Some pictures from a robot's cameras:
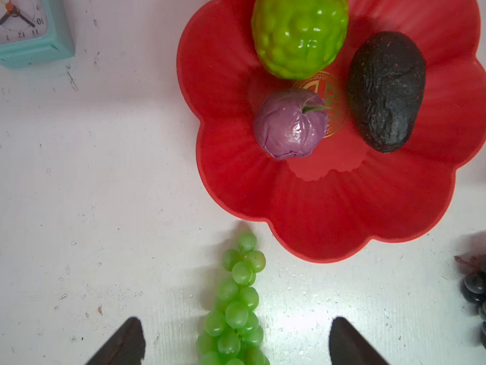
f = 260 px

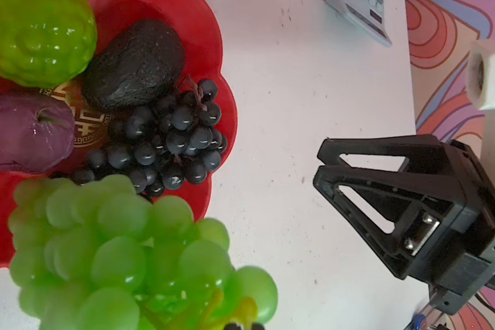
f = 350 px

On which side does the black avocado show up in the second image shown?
left
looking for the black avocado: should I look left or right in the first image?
right
